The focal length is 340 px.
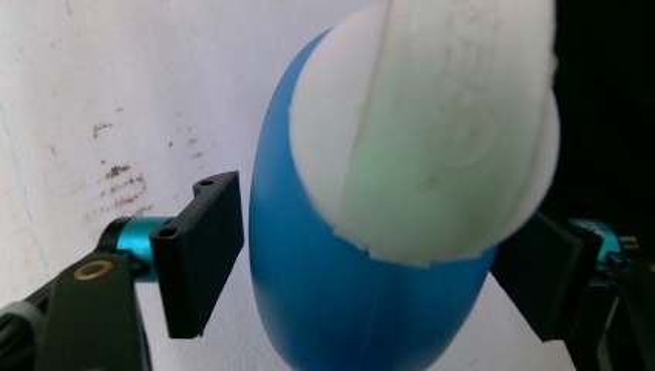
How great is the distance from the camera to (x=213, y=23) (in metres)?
0.245

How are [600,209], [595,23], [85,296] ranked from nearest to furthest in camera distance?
[85,296]
[595,23]
[600,209]

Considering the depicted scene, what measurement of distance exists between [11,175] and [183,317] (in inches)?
9.31

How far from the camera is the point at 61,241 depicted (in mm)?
221

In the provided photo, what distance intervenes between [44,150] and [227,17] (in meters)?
0.159

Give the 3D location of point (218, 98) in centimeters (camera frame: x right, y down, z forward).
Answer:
(-7.7, -6.2, 23.7)

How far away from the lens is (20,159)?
22.8cm

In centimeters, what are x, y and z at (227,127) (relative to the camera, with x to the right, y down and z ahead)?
(-7.0, -4.1, 23.4)

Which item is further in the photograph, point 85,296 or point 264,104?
point 264,104

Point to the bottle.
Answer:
(348, 308)

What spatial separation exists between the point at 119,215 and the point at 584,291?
9.75 inches

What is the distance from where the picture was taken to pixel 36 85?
236 mm

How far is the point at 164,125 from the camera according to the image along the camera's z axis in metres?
0.234

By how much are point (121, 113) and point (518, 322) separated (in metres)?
0.306

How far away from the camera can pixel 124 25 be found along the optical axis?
244 mm

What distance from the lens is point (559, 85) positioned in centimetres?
30.0

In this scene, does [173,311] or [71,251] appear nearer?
[173,311]

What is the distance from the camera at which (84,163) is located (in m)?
0.229
